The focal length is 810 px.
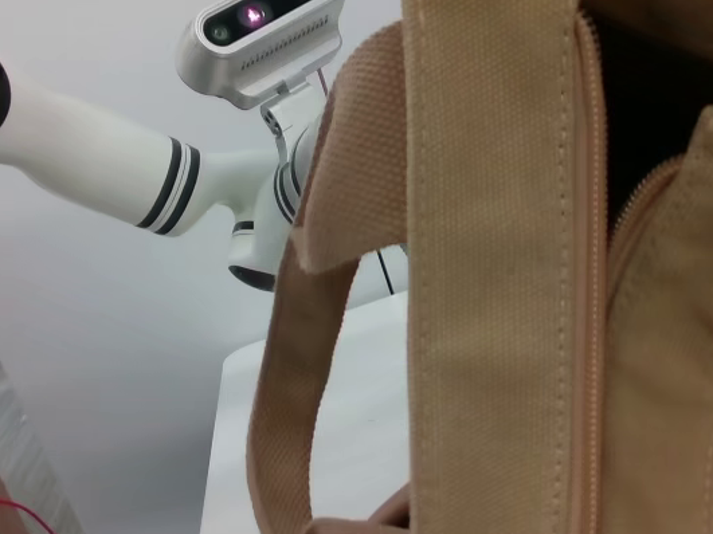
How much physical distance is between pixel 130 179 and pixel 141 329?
39.0 cm

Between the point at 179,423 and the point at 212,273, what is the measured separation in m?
0.172

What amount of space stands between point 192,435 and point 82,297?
7.55 inches

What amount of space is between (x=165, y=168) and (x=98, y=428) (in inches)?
18.43

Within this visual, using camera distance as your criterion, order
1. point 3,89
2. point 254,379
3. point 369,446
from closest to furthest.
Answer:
point 3,89 < point 369,446 < point 254,379

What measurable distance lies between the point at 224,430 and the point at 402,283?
28.5 centimetres

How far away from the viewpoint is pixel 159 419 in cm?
87.6

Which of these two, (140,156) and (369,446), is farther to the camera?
(369,446)

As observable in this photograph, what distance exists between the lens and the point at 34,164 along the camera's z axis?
45.9 cm

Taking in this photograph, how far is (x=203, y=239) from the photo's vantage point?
82.8 centimetres

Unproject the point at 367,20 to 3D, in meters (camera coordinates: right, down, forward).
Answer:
(0.011, -0.246, 0.808)

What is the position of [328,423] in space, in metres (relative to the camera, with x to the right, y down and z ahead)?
(-0.022, 0.124, 0.648)

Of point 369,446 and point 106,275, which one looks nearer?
point 369,446

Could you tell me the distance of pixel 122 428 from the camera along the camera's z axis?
87.3 cm

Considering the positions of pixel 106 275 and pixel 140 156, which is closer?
pixel 140 156

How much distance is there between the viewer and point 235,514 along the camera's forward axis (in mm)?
557

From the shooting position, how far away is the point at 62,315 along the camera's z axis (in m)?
0.826

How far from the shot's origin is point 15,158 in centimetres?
45.4

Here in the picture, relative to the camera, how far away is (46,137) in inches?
17.88

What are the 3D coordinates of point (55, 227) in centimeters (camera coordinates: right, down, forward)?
(-29.3, -3.9, 79.9)

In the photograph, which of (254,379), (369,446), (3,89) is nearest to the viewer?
(3,89)

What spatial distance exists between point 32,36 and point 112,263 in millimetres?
224

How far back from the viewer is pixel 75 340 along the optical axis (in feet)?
2.742
